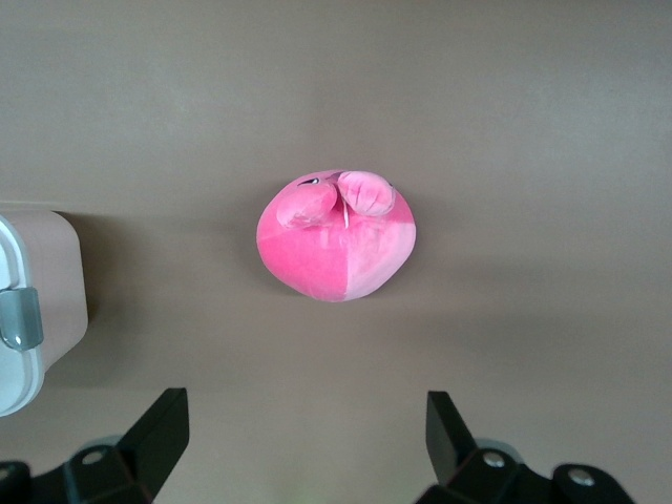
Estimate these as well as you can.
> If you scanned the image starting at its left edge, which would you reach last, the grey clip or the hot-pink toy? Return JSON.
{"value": "the hot-pink toy"}
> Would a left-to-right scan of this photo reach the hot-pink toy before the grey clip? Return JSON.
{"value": "no"}
